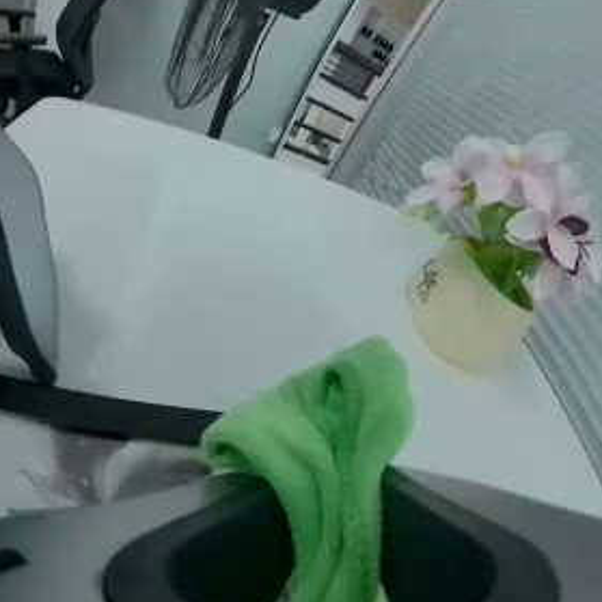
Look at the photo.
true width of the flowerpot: 7.4 cm.
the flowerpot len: 10.9 cm.
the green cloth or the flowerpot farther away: The flowerpot.
